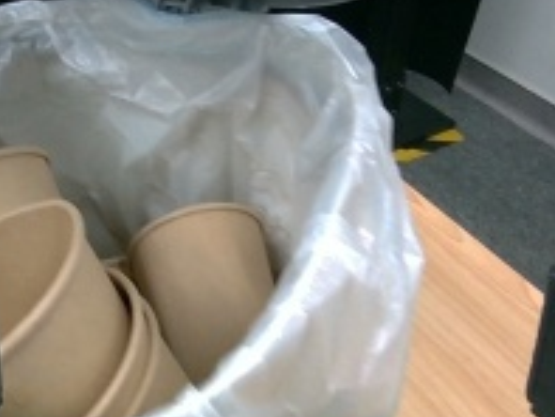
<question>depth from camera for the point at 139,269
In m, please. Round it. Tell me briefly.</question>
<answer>From the lens, the point at 139,269 is about 0.28 metres away.</answer>
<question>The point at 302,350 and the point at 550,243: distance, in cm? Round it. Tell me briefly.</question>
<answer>The estimated distance from the point at 550,243 to the point at 302,350 is 137 centimetres.</answer>
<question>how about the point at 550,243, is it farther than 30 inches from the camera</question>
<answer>yes</answer>
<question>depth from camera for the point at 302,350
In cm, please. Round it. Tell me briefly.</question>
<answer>The camera sees the point at 302,350 at a depth of 15 centimetres.</answer>
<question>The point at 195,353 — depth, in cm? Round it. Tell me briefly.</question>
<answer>Looking through the camera, the point at 195,353 is about 27 centimetres away.</answer>
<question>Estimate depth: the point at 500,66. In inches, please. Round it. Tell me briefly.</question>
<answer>In camera coordinates, the point at 500,66 has a depth of 69 inches.</answer>
